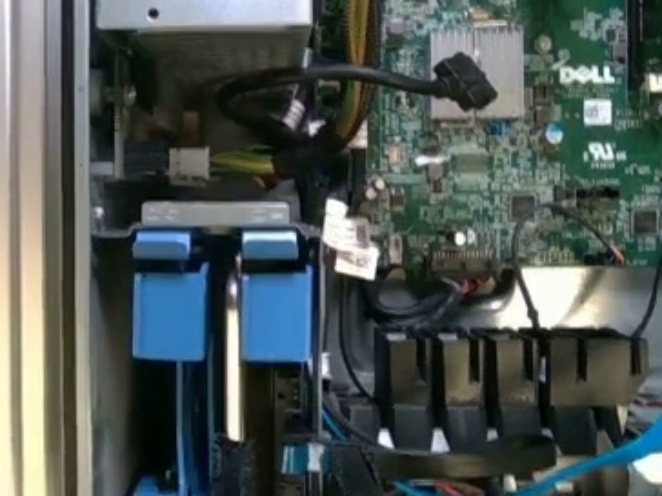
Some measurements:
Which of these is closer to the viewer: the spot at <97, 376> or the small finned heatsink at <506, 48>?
spot at <97, 376>
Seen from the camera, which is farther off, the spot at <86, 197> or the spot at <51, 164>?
spot at <51, 164>
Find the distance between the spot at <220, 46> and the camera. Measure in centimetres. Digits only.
22.2
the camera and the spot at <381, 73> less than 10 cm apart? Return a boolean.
false
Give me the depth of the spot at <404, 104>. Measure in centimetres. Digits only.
35.3
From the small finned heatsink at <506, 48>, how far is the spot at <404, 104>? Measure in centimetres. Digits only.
5.3
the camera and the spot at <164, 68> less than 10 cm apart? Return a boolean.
false
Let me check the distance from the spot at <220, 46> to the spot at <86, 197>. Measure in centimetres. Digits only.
6.6
